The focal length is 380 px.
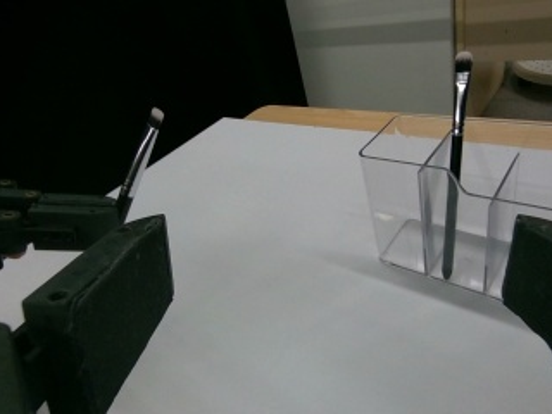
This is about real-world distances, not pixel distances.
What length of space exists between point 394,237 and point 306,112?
1.351ft

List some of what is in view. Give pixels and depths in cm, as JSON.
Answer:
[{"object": "organizer", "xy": [542, 163], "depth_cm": 22.4}]

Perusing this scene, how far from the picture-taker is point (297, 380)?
24.0cm

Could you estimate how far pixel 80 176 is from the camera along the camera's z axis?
4.254 feet

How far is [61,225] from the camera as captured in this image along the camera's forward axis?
0.198 m

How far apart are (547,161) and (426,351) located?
0.141m

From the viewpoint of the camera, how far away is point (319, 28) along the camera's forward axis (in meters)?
1.575

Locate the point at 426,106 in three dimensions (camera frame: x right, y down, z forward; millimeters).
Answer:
(614, -410, 1481)

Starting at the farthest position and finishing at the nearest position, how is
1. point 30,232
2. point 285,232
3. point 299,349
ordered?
point 285,232 → point 299,349 → point 30,232

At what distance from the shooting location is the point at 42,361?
61 millimetres

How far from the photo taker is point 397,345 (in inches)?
9.34

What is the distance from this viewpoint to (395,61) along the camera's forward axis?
4.749 feet

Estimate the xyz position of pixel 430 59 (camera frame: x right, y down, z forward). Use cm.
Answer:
(57.9, -55.3, 136.2)

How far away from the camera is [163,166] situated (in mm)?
575

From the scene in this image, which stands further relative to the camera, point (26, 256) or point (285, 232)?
point (26, 256)

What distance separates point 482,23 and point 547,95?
592 mm

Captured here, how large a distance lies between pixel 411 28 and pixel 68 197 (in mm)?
1437

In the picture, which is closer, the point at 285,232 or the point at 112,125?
the point at 285,232
